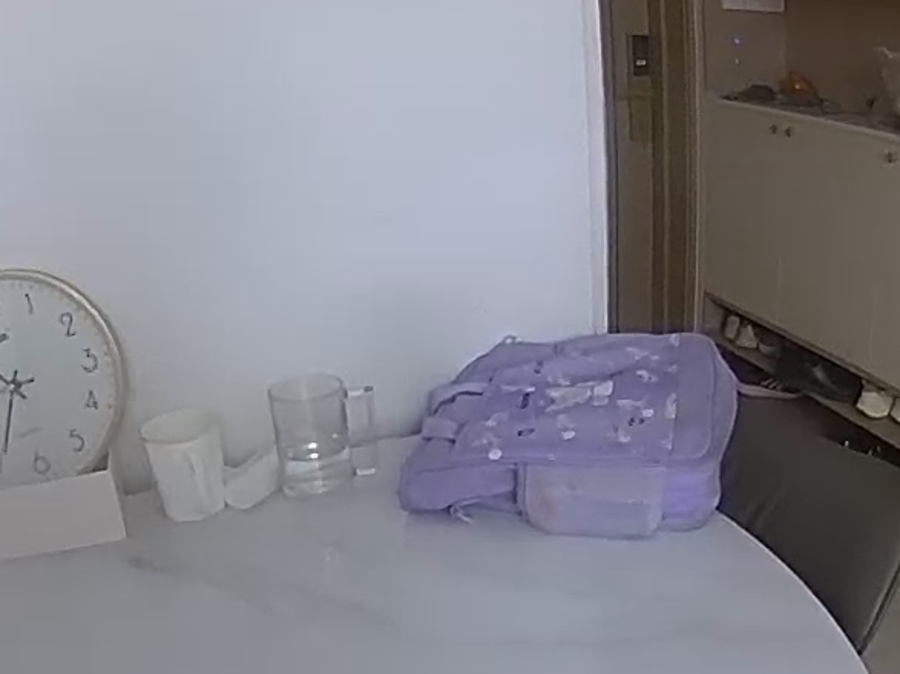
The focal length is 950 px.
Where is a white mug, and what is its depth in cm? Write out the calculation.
Position in the image: (187, 455)
Edges: (173, 410), (206, 517)
Span in pixels = sqrt((206 - 173)^2 + (517 - 410)^2) = 112 px
Real span: about 12.4 cm
Depth = focal length * real span / span in pixels = 950 * 12.4 / 112 = 105.2 cm
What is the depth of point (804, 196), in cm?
232.3
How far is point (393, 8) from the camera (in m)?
0.963
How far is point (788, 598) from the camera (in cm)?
80.5
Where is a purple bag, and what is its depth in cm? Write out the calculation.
Position in the image: (597, 434)
Edges: (420, 435), (729, 435)
Span in pixels = 729 - 420 = 309 px
Real span: about 32.7 cm
Depth = focal length * real span / span in pixels = 950 * 32.7 / 309 = 100.5 cm
